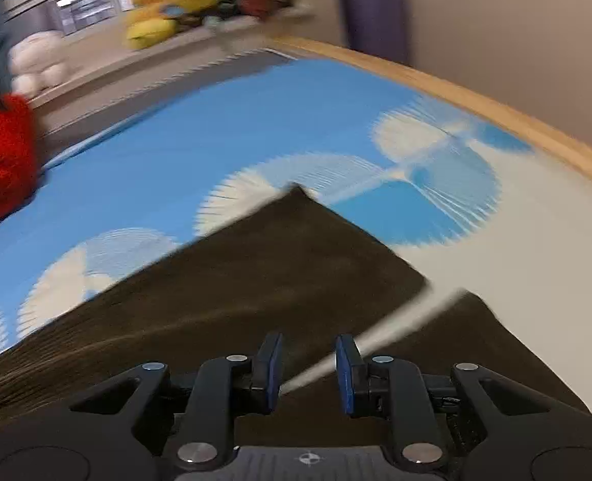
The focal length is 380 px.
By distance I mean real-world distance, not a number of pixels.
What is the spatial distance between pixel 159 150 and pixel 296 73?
42.2cm

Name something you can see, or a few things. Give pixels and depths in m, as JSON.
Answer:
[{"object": "purple roll", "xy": [373, 20], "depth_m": 1.025}]

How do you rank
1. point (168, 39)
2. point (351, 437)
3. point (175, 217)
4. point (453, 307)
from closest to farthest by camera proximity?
point (351, 437) → point (453, 307) → point (175, 217) → point (168, 39)

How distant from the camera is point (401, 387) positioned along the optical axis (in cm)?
8.0

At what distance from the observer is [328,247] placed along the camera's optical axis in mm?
426

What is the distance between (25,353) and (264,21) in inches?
48.65

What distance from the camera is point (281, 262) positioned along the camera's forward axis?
0.423 metres

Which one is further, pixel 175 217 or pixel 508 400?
pixel 175 217

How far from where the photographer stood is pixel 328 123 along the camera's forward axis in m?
0.670

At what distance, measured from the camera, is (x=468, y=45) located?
2.981 ft

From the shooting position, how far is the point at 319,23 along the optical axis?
1.236m

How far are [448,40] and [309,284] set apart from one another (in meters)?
0.978

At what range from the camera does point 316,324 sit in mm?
350

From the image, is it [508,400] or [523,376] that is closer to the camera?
[508,400]

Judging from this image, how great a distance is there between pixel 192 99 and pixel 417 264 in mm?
799

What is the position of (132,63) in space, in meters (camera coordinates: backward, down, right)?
(-1.083, -0.586, -0.544)

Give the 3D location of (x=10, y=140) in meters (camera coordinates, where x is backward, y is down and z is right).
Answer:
(-0.685, -0.239, -0.668)

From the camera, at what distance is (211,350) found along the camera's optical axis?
338 millimetres
